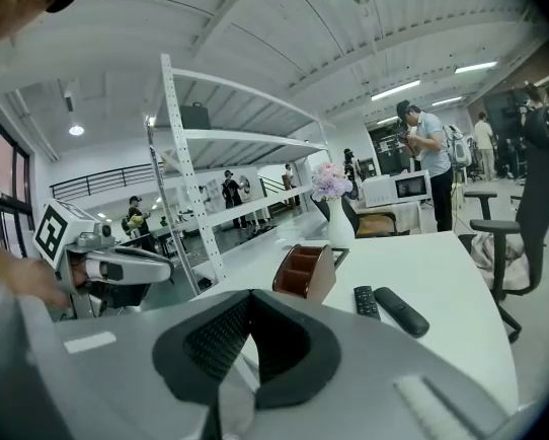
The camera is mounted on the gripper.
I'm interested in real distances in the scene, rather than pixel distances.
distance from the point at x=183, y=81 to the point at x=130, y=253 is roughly 104 centimeters
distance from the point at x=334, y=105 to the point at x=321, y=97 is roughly 84 centimeters
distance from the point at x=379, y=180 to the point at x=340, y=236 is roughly 113 centimeters
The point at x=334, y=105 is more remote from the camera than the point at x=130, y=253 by 344 centimeters.
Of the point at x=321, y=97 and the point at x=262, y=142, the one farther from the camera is the point at x=321, y=97.
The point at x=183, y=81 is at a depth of 61 centimeters.
